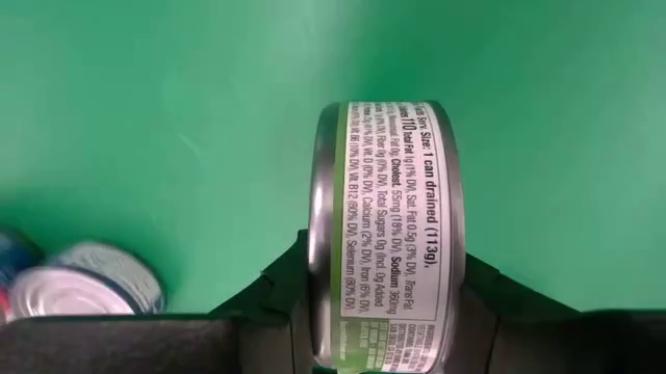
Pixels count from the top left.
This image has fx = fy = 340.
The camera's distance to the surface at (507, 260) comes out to 22.6cm.
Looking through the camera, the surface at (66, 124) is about 19.6cm away.
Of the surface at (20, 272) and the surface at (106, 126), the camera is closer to the surface at (106, 126).
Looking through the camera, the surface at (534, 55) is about 16.7cm away.
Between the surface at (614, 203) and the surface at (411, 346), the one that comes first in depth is the surface at (411, 346).
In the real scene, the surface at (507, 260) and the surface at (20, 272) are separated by 33.1cm, point to point.
